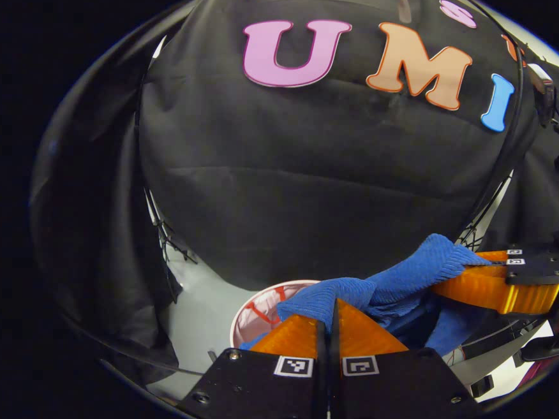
The actual distance between the point at (211, 274) and the point at (350, 140) is close to 26.2 in.
The point at (438, 167) has a depth from the camera of 19.7 in.
The point at (376, 351) sits 2.8 in from the camera.
The estimated distance from the point at (376, 351) to the point at (249, 148) is 22.9 in.
The z-distance from the camera to the point at (292, 111) is 19.3 in.
The depth of the point at (447, 197) is 21.4 in.
